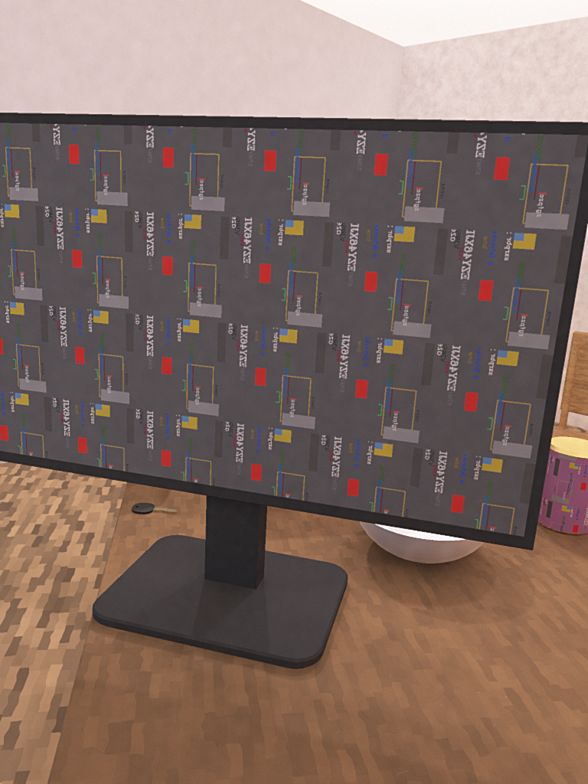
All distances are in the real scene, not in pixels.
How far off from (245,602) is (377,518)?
15.4cm

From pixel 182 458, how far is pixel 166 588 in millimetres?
131

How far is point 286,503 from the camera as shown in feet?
1.93

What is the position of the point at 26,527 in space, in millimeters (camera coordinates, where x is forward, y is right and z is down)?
(2438, -1029, 523)

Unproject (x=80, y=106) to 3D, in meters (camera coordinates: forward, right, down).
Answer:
(2.961, -0.996, -1.336)

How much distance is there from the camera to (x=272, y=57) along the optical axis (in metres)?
3.75

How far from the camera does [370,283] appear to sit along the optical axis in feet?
1.71

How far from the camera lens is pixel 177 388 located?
1.929 feet

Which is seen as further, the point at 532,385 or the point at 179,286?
the point at 179,286

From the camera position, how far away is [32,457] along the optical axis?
650 mm

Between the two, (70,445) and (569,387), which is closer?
(70,445)

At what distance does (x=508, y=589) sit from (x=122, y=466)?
1.386ft

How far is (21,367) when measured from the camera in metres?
0.63

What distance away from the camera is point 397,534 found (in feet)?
2.21

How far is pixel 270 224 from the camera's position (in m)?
0.53

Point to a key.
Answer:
[149,508]

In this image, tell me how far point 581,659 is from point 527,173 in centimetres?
42.1

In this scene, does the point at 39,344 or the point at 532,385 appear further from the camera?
the point at 39,344
